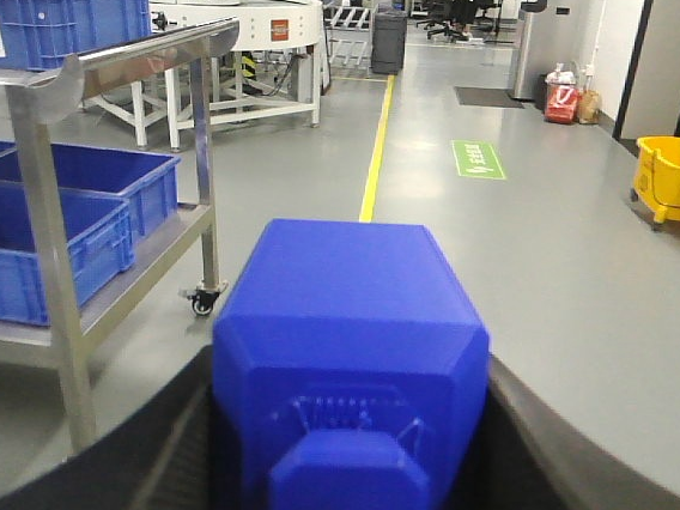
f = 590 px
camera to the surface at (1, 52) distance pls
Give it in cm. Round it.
113 cm
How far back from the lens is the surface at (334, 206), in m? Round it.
2.84 m
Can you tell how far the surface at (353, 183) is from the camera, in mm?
3123 mm
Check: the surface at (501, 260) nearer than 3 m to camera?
Yes
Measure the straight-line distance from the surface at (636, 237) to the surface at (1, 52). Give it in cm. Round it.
252 cm
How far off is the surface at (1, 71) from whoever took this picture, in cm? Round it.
109 cm
